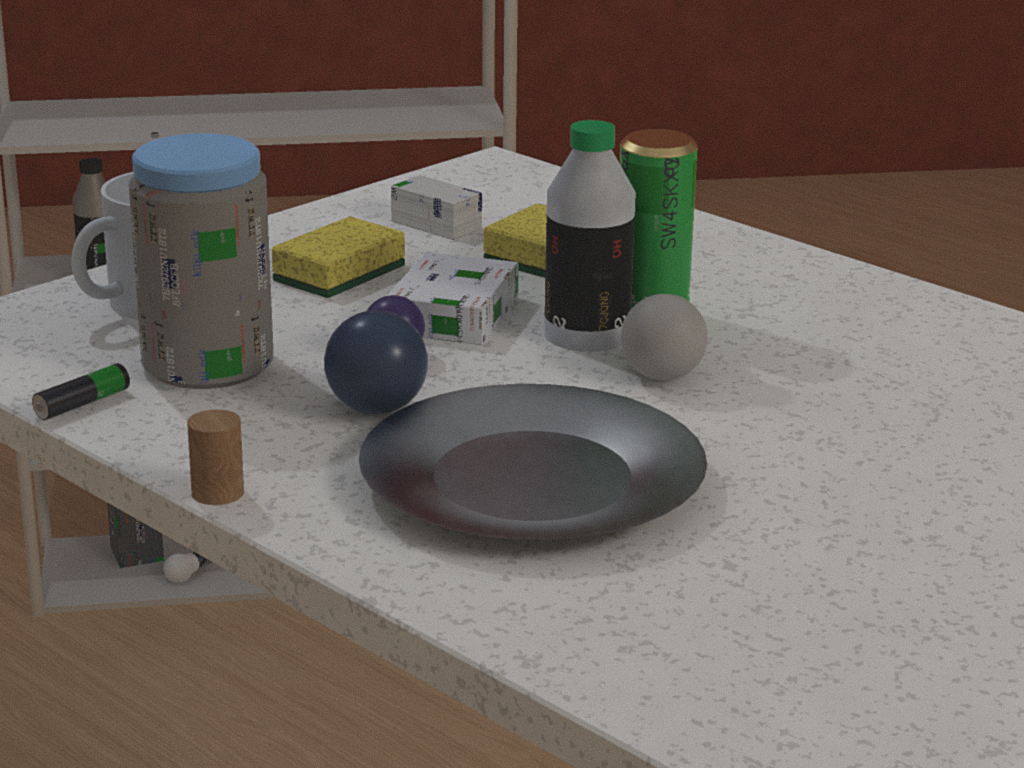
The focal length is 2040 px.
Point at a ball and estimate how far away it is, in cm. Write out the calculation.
Pixel: (376, 362)
Opposite edges: (324, 362), (427, 362)
Apparent span = 427 - 324 = 103 px
True span ~ 6.5 cm
Distance = focal length * true span / apparent span = 2040 * 6.5 / 103 = 128.7 cm
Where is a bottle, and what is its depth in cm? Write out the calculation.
Pixel: (589, 244)
Opposite edges: (587, 351), (592, 120)
Apparent span = sqrt((592 - 587)**2 + (351 - 120)**2) = 231 px
True span ~ 15.9 cm
Distance = focal length * true span / apparent span = 2040 * 15.9 / 231 = 140.4 cm
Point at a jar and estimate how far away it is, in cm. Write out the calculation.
Pixel: (201, 260)
Opposite edges: (195, 133), (206, 388)
Apparent span = sqrt((206 - 195)**2 + (388 - 133)**2) = 255 px
True span ~ 16.8 cm
Distance = focal length * true span / apparent span = 2040 * 16.8 / 255 = 134.4 cm
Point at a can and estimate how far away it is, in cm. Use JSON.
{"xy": [661, 210], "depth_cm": 140.1}
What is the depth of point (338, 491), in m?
1.21
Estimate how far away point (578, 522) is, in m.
1.16
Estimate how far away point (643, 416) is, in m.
1.28
